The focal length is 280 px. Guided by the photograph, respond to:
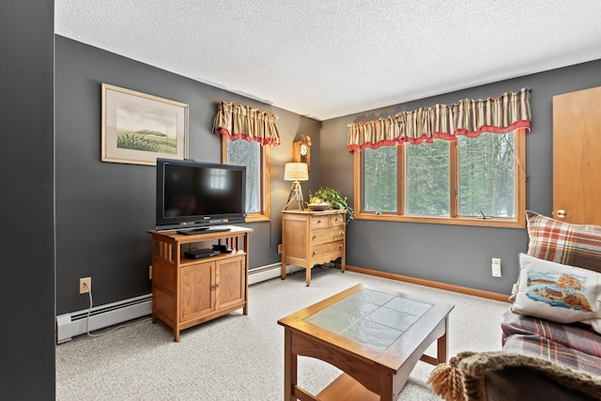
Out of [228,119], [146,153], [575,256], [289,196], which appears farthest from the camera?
[289,196]

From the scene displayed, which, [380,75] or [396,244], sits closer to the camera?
[380,75]

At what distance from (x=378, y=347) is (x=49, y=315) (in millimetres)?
1162

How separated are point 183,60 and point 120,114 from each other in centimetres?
74

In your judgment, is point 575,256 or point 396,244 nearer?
point 575,256

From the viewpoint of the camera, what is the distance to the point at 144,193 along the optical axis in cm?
265

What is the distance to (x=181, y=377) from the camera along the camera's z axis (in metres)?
1.75

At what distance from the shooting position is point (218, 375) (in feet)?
5.81

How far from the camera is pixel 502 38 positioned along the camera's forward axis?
2232mm

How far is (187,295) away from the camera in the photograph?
225 cm

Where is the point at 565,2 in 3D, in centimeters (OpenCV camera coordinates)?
(171, -128, 182)

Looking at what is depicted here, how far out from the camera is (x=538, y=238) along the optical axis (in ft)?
5.87

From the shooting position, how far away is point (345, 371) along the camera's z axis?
1.24 metres

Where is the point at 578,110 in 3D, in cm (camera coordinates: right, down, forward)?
(237, -77, 241)

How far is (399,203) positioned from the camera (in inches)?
149

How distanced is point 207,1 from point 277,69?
1.04m

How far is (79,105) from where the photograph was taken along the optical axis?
7.49ft

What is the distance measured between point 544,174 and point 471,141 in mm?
761

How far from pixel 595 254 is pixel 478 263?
168cm

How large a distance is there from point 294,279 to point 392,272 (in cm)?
131

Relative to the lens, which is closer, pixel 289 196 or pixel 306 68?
pixel 306 68

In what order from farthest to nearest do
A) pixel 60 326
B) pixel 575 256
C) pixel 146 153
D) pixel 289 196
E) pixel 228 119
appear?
pixel 289 196
pixel 228 119
pixel 146 153
pixel 60 326
pixel 575 256

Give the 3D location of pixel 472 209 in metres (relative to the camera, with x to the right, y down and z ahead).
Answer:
(1.98, 0.11, 3.26)
